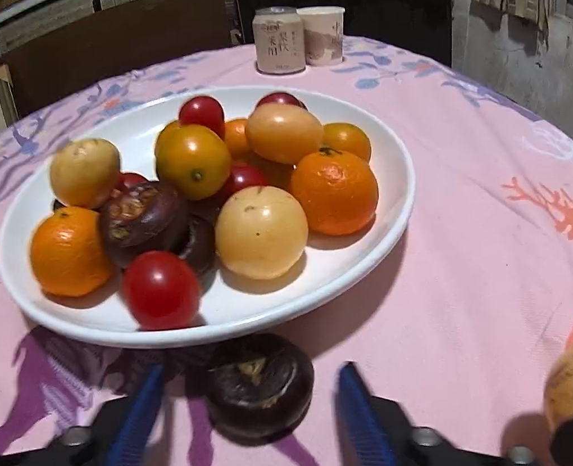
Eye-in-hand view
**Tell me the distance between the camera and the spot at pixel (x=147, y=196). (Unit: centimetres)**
13.7 centimetres

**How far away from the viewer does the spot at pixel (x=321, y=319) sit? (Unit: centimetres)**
15.2 centimetres

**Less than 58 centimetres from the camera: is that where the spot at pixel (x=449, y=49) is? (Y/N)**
N

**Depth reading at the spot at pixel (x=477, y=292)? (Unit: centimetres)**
15.6 centimetres

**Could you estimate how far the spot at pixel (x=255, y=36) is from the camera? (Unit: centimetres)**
40.5 centimetres

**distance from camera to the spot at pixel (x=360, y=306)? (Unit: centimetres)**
15.7 centimetres

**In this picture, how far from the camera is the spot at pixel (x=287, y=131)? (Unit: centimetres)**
17.6 centimetres

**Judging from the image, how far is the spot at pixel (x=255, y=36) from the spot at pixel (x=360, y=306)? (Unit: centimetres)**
39.2 centimetres

